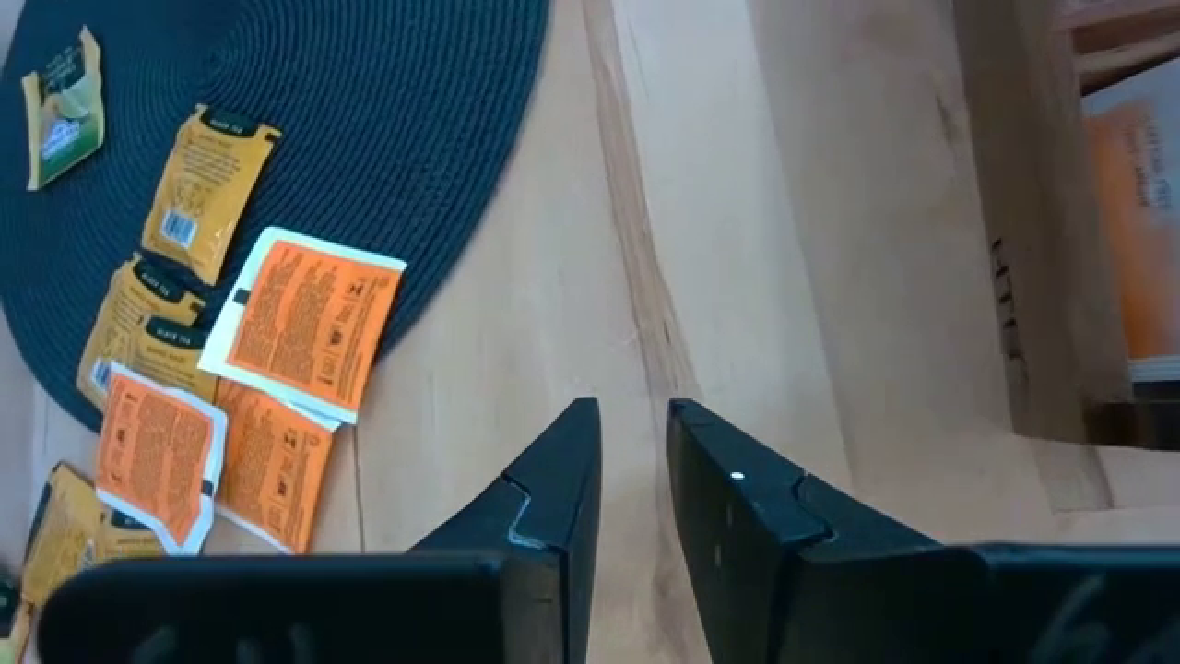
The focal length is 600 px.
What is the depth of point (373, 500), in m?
0.226
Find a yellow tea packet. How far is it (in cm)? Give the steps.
Location: (166, 349)
Edges: (167, 386), (189, 327)
Apparent size = sqrt((189 - 167)**2 + (386 - 327)**2) = 63 px
True size ~ 2.7 cm
Depth = focal length * true size / apparent size = 600 * 2.7 / 63 = 25.7 cm
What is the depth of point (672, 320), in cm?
19.1
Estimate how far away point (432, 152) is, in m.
0.235
